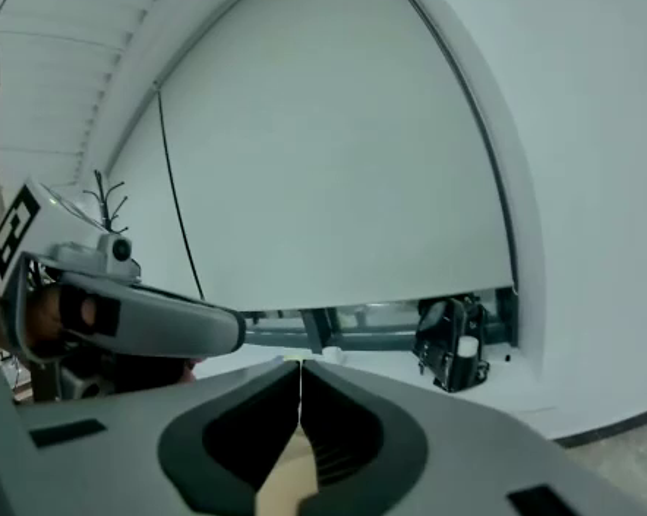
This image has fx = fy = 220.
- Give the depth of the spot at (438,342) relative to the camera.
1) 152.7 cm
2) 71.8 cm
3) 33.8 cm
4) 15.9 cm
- 2
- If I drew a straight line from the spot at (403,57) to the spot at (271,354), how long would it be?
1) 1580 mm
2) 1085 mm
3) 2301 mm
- 1
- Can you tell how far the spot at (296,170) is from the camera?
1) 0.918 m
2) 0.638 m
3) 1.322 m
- 1
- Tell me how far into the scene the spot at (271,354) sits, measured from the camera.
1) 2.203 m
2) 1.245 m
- 2
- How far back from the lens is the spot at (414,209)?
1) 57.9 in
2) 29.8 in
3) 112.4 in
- 2
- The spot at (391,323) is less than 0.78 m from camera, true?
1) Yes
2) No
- 2
